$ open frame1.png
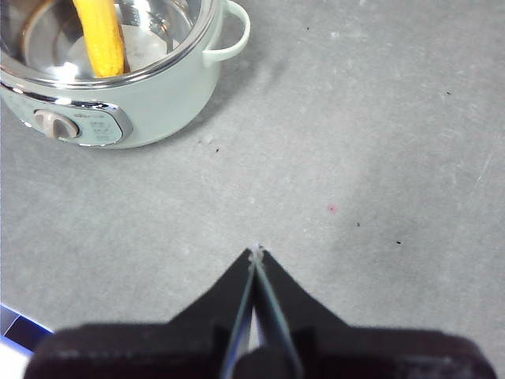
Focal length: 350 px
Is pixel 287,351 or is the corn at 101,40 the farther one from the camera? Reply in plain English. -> The corn at 101,40 sits farther back.
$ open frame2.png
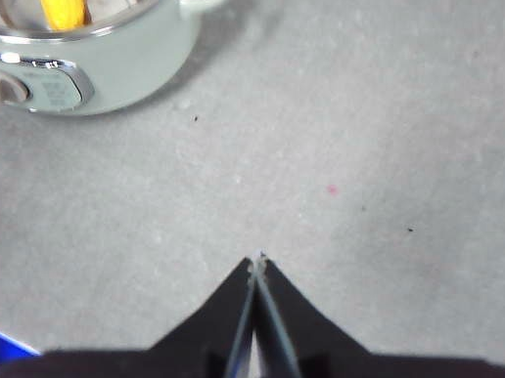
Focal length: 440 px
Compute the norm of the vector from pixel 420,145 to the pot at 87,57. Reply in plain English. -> The distance is about 35 centimeters.
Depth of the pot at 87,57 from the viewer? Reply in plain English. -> 34 centimeters from the camera.
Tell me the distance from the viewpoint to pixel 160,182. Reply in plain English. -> 43 centimeters from the camera.
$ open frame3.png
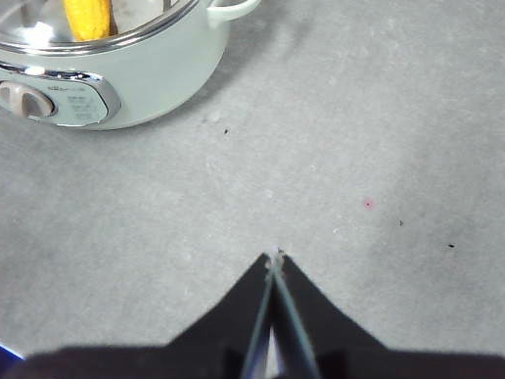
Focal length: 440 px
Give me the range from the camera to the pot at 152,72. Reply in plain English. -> 35 centimeters or so.
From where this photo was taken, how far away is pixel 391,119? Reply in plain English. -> The camera is 46 centimeters from pixel 391,119.
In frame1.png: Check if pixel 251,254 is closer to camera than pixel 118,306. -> Yes.
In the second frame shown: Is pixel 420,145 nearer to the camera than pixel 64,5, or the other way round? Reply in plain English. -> Pixel 64,5 is closer.
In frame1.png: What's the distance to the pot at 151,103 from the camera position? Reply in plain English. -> Roughly 35 centimeters from the viewpoint.
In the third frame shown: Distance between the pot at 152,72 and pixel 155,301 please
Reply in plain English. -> Estimated: 19 centimeters.
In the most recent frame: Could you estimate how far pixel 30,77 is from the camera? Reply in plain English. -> I'd say 32 centimeters.
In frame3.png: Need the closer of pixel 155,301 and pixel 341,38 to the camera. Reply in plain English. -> That would be pixel 155,301.
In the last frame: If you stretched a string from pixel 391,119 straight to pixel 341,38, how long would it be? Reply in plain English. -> approx 11 centimeters
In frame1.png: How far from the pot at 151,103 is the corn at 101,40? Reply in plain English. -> I get 8 centimeters.
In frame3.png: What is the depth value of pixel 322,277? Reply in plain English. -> It's about 41 centimeters away.
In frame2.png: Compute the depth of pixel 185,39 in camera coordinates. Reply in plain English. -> It's roughly 42 centimeters from the lens.
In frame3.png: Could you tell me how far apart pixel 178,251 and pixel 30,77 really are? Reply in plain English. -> ~18 centimeters
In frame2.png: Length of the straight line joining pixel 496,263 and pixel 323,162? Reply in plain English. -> It's about 21 centimeters.
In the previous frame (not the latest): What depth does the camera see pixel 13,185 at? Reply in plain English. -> Depth: 41 centimeters.
